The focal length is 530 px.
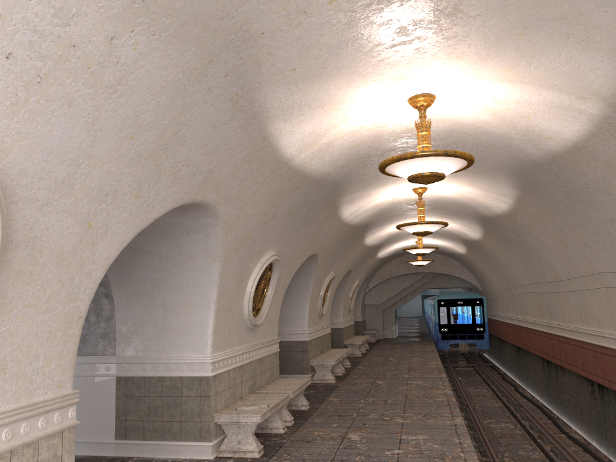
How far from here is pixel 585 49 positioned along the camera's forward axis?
13.8ft

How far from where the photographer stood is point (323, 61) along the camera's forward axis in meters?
4.52

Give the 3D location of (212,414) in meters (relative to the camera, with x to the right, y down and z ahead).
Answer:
(-1.18, 2.25, 6.55)

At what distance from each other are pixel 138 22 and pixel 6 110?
34.0 inches

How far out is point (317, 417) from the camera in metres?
8.64

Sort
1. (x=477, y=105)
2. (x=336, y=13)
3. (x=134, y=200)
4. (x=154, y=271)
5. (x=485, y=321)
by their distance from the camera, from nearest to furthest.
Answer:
(x=336, y=13), (x=134, y=200), (x=477, y=105), (x=154, y=271), (x=485, y=321)

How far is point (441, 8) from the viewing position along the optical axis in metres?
4.04

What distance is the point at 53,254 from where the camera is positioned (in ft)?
11.7

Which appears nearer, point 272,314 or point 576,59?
point 576,59

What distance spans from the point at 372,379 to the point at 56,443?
31.6ft

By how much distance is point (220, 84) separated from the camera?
4.05 metres

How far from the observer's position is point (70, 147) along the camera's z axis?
3286 mm

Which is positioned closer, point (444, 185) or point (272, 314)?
point (272, 314)

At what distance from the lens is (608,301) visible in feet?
27.8

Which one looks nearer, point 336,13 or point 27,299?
point 27,299

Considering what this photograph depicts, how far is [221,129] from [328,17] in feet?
4.33

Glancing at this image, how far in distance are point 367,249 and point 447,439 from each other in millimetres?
9909

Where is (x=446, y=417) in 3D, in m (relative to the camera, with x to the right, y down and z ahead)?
(2.17, 2.92, 8.36)

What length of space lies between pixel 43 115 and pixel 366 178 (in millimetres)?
6365

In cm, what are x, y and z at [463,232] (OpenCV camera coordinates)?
(453, 4, 1556)

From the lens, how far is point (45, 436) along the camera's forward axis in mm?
3624

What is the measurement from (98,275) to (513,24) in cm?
377

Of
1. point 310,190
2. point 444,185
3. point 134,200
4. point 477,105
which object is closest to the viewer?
point 134,200
